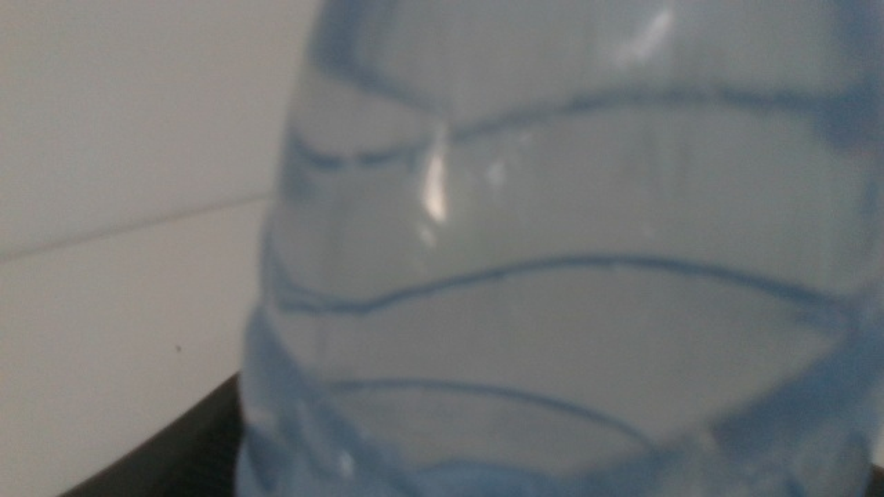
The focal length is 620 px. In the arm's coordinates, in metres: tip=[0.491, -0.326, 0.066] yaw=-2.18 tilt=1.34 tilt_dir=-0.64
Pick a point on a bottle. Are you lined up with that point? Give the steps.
Bottle: pixel (553, 262)
Going straight down, the gripper lands at: (453, 467)
Error right in the image ≈ 0.054 m
Error up in the image ≈ 0.143 m
Image right, in the arm's axes = (cos(yaw), sin(yaw)) = (cos(-2.18), sin(-2.18)) = (-0.572, -0.820)
Image up, in the arm's axes = (-sin(yaw), cos(yaw)) = (0.820, -0.572)
Move = error right × image right + error up × image up = 0.054 × (-0.572, -0.820) + 0.143 × (0.820, -0.572) = (0.086, -0.126) m
Target = tip + move = (0.491, -0.326) + (0.086, -0.126) = (0.577, -0.452) m
Length of the move = √(0.086² + (-0.126)²) = 0.153 m
Lined up (within 0.02 m)? 0.153 ≥ 0.02, so no
